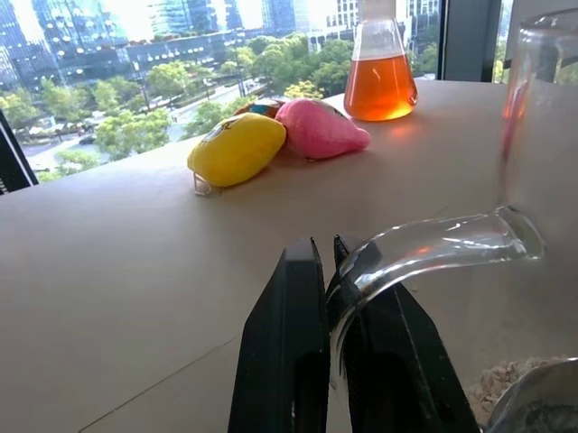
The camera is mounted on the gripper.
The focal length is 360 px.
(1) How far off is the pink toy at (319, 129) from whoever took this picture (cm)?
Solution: Around 36.0 centimeters.
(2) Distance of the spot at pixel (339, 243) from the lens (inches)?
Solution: 3.6 inches or so.
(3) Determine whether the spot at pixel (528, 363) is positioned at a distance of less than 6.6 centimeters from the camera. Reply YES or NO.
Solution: NO
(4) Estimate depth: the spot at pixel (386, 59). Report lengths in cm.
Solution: Its depth is about 45.0 centimeters.
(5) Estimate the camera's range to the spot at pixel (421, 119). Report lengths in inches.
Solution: The spot at pixel (421, 119) sits about 18.1 inches away.
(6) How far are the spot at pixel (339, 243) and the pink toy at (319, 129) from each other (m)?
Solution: Close to 0.284 meters.
